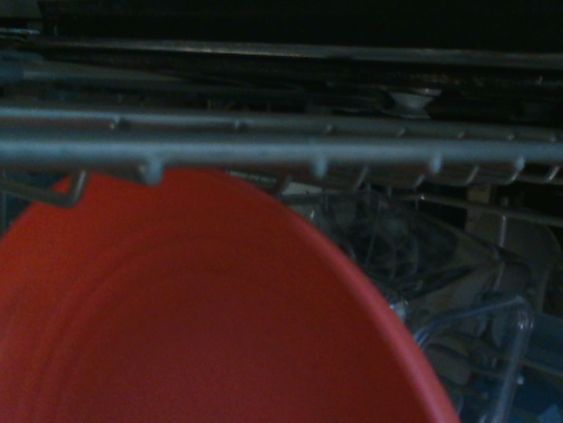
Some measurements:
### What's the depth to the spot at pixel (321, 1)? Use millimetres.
Its depth is about 397 millimetres.

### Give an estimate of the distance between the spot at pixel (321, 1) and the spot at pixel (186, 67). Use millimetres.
About 105 millimetres apart.

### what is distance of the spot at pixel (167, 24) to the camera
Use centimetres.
Somewhere near 47.0 centimetres.

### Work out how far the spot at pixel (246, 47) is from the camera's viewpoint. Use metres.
I'd say 0.432 metres.

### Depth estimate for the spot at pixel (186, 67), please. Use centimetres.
I'd say 46.7 centimetres.

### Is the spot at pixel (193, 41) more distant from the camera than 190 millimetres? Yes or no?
Yes.

